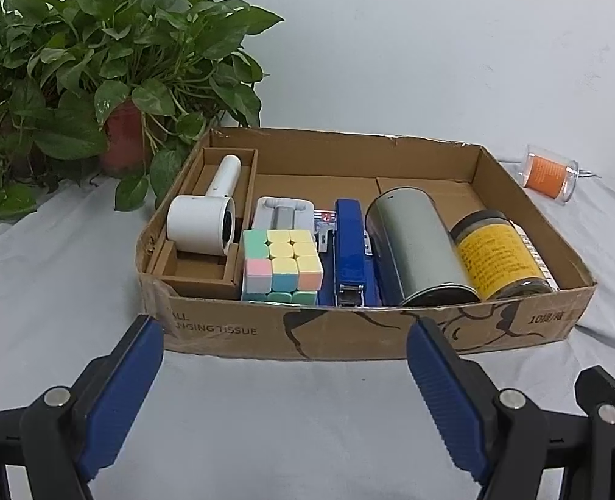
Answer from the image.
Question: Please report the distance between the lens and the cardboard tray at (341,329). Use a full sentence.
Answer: The distance from the camera to the cardboard tray at (341,329) is 0.316 meters.

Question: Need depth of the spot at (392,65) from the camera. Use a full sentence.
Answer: Measured from the camera, the spot at (392,65) is 0.604 meters away.

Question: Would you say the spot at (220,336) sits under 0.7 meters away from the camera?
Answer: yes

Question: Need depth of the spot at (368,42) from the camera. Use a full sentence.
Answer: The depth of the spot at (368,42) is 0.582 meters.

